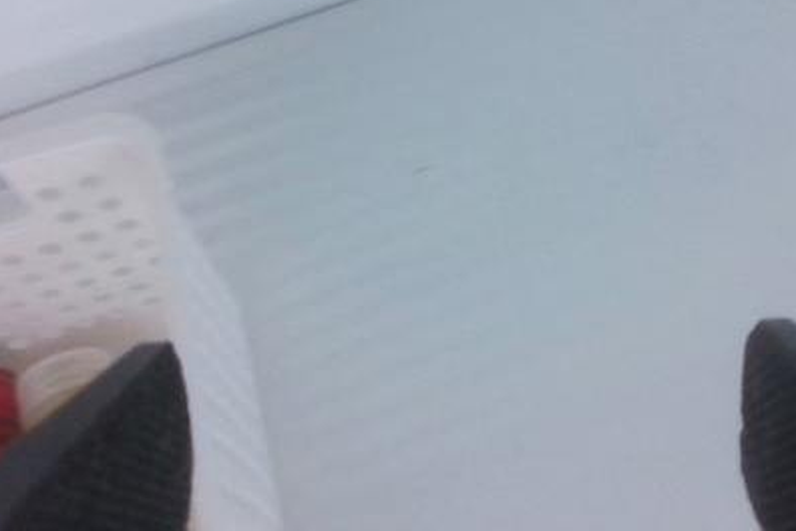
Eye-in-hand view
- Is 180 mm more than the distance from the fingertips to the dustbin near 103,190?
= No
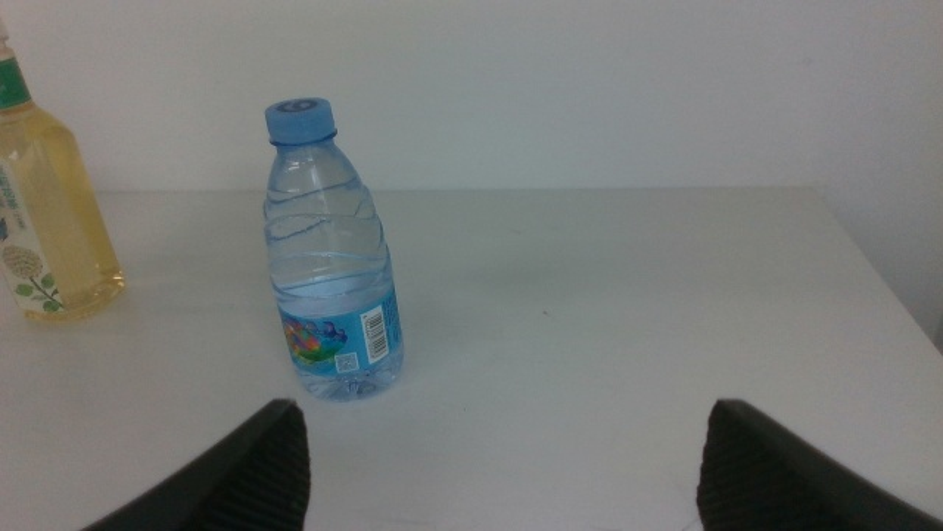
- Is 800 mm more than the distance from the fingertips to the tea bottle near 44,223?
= Yes
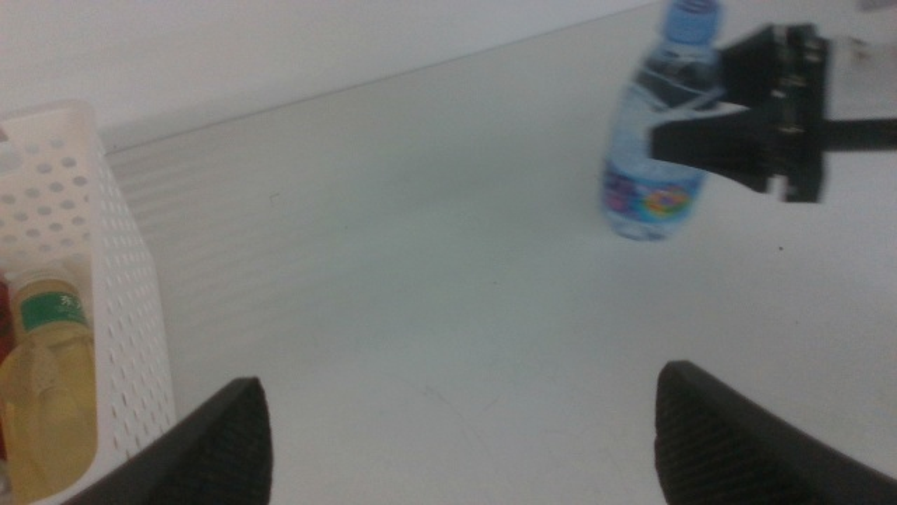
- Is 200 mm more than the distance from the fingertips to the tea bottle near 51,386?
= No
